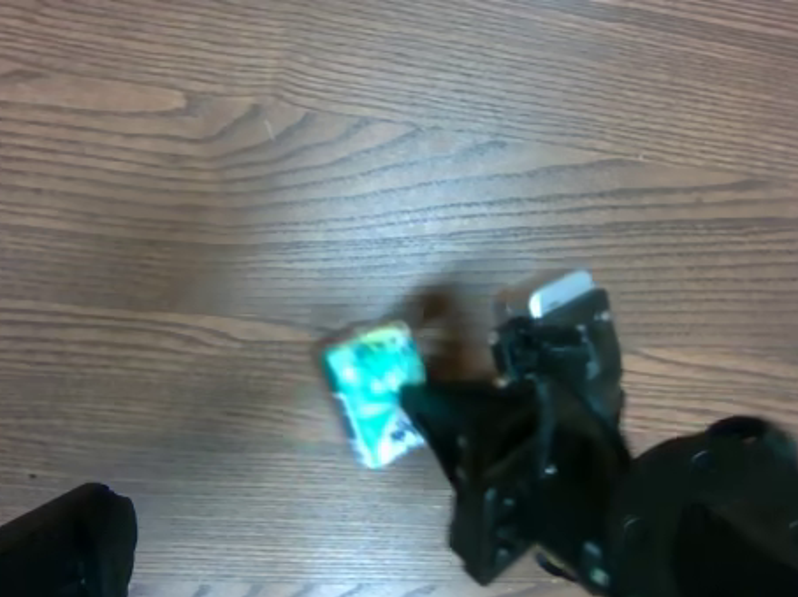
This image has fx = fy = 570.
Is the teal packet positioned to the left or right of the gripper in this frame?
Left.
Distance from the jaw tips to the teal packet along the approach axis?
20.1 cm.
